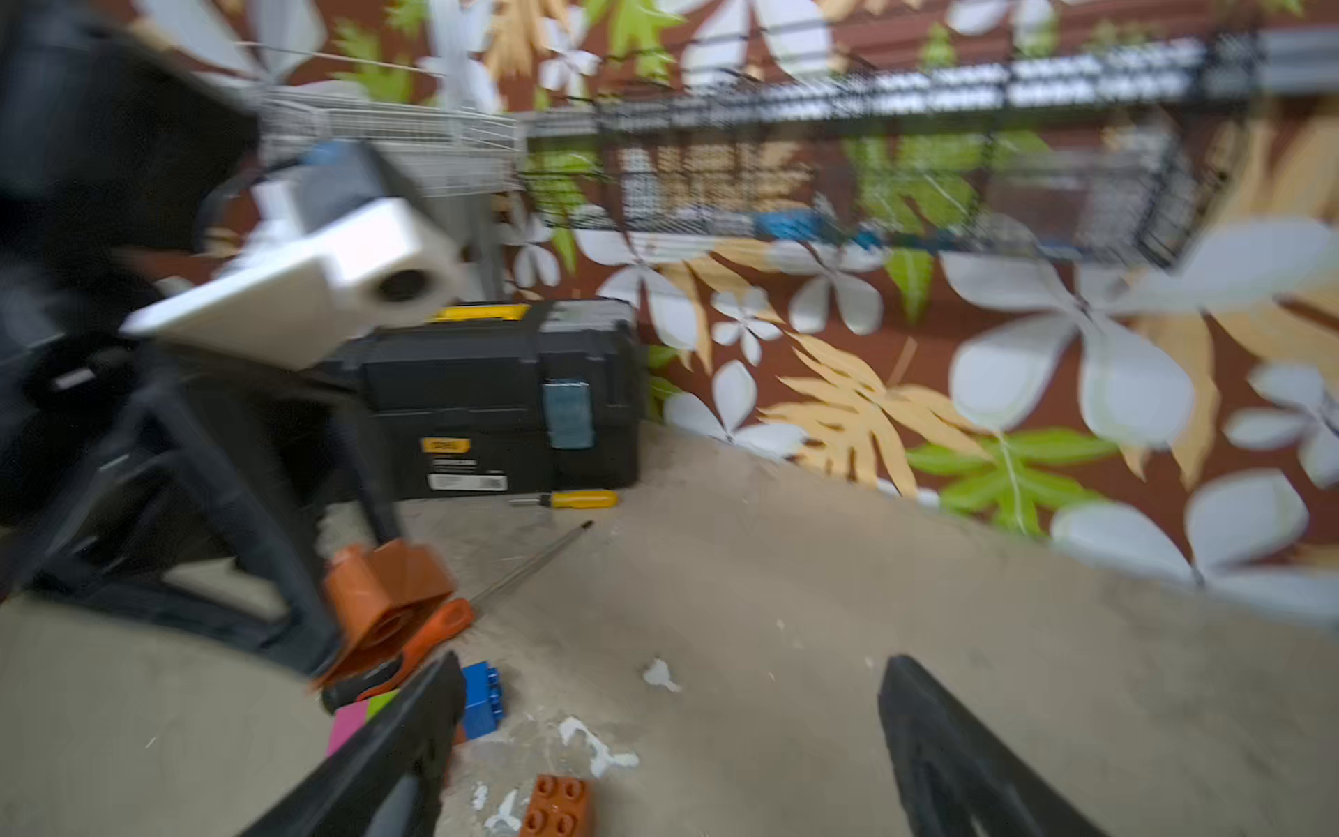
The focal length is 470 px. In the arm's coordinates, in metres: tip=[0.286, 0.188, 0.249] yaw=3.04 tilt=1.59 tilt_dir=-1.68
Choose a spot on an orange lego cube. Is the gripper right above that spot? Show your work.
Orange lego cube: pixel (392, 587)
Going straight down, the gripper lands: below the picture
Error right in the picture ≈ -0.081 m
Error up in the picture ≈ 0.039 m
Picture right, in the arm's axes = (cos(yaw), sin(yaw)) = (cos(3.04), sin(3.04)) = (-0.995, 0.101)
Picture up, in the arm's axes = (-sin(yaw), cos(yaw)) = (-0.101, -0.995)
Move = error right · picture right + error up · picture up = -0.081 · (-0.995, 0.101) + 0.039 · (-0.101, -0.995) = (0.077, -0.047) m
Target = tip + move = (0.286, 0.188) + (0.077, -0.047) = (0.363, 0.141) m
Distance to move = √(0.077² + (-0.047)²) = 0.090 m
Lined up (within 0.02 m)? 0.090 ≥ 0.02, so no
